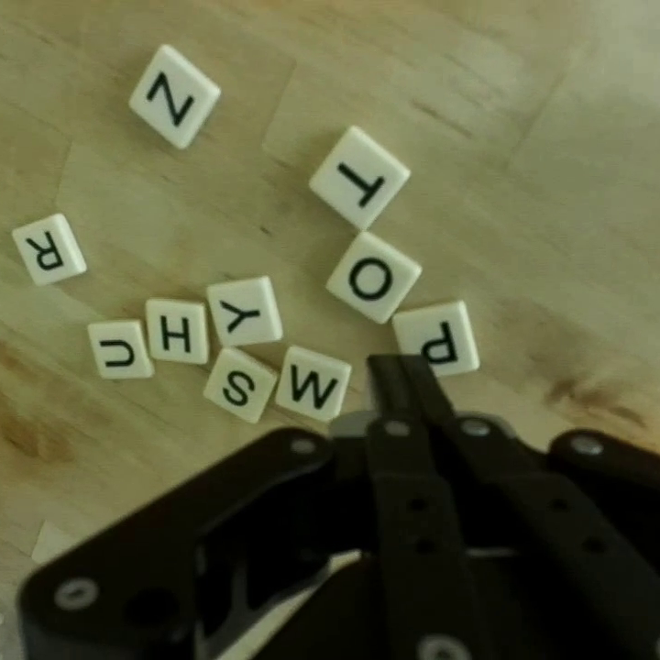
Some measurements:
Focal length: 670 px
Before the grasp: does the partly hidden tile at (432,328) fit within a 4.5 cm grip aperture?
Yes.
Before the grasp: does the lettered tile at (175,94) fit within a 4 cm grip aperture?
Yes.
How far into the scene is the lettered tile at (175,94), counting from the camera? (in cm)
Roughly 17.1 cm.
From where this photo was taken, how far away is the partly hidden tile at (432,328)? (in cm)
Roughly 17.4 cm.
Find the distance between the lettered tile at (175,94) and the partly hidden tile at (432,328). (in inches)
Roughly 3.5 in.
